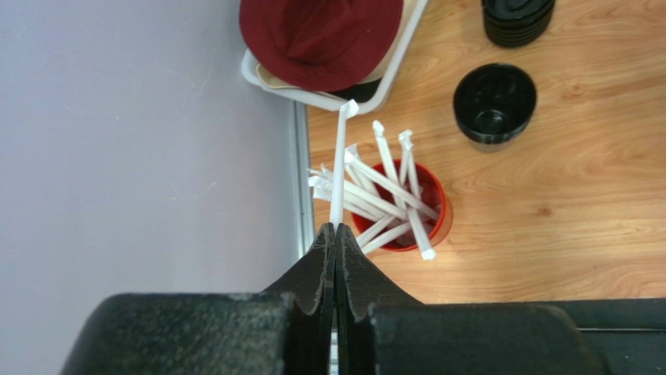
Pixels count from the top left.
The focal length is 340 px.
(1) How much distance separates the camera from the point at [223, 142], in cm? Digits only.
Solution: 49.8
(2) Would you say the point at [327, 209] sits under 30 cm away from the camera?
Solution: No
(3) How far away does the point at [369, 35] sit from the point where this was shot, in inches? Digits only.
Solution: 17.6
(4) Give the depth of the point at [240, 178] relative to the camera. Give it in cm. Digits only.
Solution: 52.0
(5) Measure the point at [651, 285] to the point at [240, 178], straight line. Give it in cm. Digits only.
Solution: 55.7
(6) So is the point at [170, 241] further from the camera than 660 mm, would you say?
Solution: No
